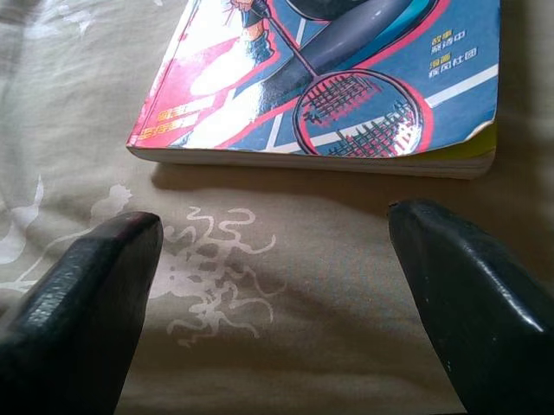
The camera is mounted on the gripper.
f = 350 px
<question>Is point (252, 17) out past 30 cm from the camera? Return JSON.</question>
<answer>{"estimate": false}</answer>
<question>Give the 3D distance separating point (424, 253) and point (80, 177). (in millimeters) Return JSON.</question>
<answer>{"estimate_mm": 171}</answer>
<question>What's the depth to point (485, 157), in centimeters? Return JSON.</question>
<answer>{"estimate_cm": 10.2}</answer>
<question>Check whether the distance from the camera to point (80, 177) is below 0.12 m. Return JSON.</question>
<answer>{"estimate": false}</answer>
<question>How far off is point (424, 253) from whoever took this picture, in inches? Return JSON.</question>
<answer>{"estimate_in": 3.1}</answer>
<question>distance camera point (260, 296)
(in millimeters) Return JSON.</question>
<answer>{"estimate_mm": 128}</answer>
